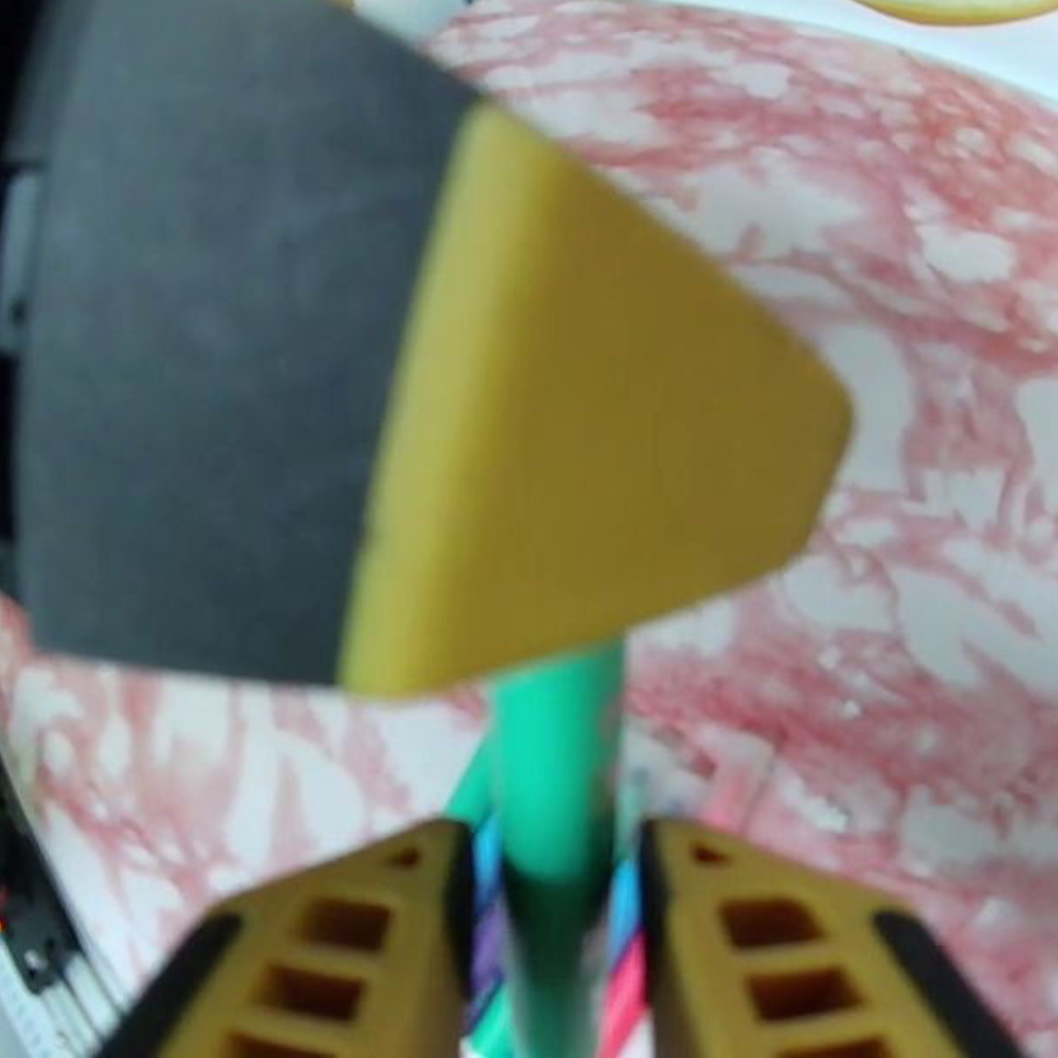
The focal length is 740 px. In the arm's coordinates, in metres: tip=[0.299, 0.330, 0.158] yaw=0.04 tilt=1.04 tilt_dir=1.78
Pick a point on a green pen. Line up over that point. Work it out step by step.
Green pen: pixel (556, 835)
Where the gripper would land: (577, 859)
Offset right in the picture ≈ 0.002 m
Offset up in the picture ≈ 0.002 m
Picture right, in the arm's axes = (cos(yaw), sin(yaw)) = (cos(0.04), sin(0.04)) = (0.999, 0.040)
Picture up, in the arm's axes = (-sin(yaw), cos(yaw)) = (-0.040, 0.999)
Move = offset right * picture right + offset up * picture up = 0.002 * (0.999, 0.040) + 0.002 * (-0.040, 0.999) = (0.002, 0.002) m
Target = tip + move = (0.299, 0.330) + (0.002, 0.002) = (0.301, 0.332) m
Length of the move = sqrt(0.002^2 + 0.002^2) = 0.003 m
Already lined up (within 0.02 m)? 0.003 < 0.02, so yes
